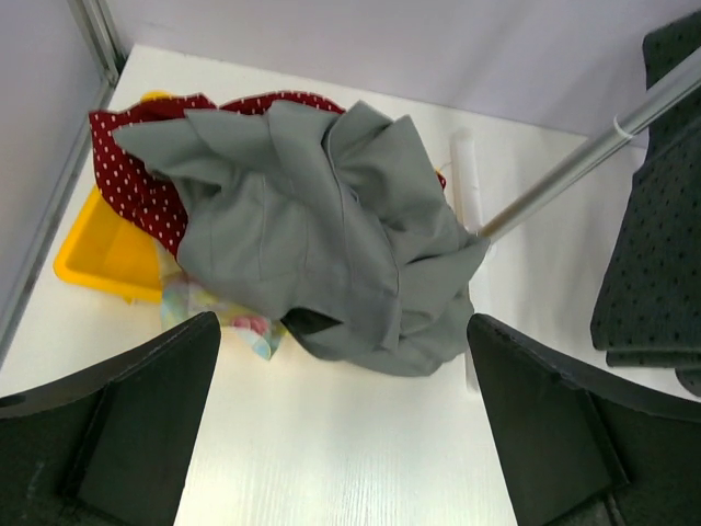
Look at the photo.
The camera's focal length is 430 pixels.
The red dotted cloth at (147, 202) is to the right of the end effector, true? Answer yes or no.
no
gripper has to go right for the fabric at (320, 214)? Answer yes or no.
no
How far laterally do the gripper fingers have to travel to be aligned with the yellow bin at (105, 254) (millimetres)? Just the number. Count right as positive.
-265
